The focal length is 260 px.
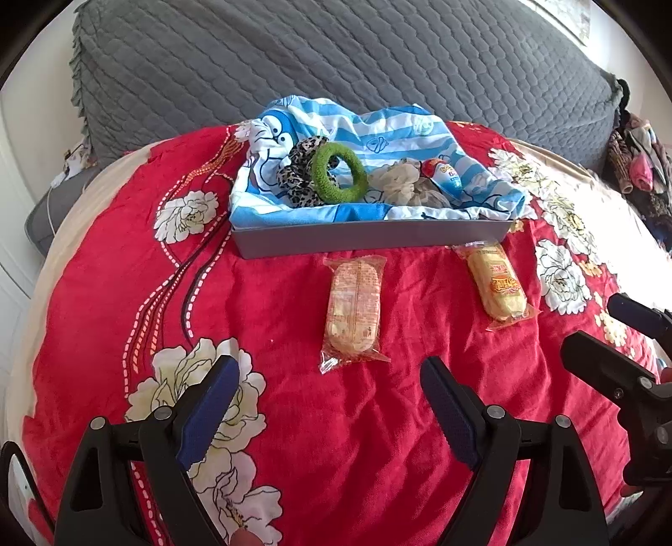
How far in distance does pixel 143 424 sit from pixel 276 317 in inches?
6.18

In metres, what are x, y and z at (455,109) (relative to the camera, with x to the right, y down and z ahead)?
(0.343, -0.494, 0.534)

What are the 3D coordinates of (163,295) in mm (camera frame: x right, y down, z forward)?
(-162, 8, 211)

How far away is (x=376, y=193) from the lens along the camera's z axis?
0.877ft

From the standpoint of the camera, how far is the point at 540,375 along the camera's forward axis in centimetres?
16.7

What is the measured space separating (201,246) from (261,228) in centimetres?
8.2

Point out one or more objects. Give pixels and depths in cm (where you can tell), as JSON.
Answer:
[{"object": "blue striped cloth", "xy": [378, 135], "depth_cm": 33.4}, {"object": "green scrunchie", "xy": [338, 177]}, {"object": "grey quilted headboard cushion", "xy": [336, 59]}, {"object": "chocolate egg", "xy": [447, 174], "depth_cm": 26.3}, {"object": "leopard scrunchie", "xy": [298, 177], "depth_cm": 28.7}, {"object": "grey tray", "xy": [370, 242], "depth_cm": 24.9}]

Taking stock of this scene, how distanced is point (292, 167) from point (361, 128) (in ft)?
0.45

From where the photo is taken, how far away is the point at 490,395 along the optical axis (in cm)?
16.4

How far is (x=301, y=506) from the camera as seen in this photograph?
0.13 meters

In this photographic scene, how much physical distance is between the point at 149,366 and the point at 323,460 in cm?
15.9

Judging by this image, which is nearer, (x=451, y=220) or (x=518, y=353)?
(x=518, y=353)

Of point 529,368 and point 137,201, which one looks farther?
point 137,201

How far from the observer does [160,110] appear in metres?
0.42

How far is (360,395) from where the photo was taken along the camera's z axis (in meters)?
0.18

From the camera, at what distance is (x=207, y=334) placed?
0.20 meters

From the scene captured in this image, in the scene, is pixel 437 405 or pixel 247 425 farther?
pixel 247 425

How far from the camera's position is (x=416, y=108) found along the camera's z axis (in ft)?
1.02
